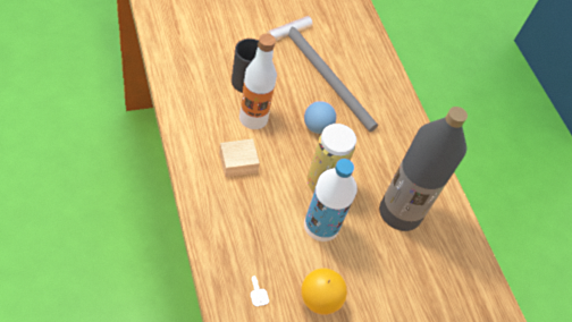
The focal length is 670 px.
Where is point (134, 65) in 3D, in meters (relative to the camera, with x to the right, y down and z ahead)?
(-0.469, -0.297, 2.073)

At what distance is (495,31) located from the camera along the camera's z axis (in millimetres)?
2734

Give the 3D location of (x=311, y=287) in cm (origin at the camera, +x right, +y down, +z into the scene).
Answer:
(4.3, 21.5, 113.7)

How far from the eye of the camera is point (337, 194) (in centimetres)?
114.0

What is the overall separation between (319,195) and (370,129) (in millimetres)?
307

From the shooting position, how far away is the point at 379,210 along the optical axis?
1.320m

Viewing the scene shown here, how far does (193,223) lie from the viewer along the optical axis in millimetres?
1244

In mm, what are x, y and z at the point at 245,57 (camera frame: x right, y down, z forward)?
(-86, -221, 1437)

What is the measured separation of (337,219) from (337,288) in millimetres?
128

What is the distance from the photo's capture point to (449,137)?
109.1 cm

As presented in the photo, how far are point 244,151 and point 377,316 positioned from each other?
401 mm

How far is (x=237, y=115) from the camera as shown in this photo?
4.603 feet

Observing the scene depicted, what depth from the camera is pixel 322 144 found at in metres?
1.212

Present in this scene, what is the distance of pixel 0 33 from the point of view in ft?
7.728

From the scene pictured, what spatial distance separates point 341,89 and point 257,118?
8.35 inches

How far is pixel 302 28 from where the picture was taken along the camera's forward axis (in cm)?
155.3
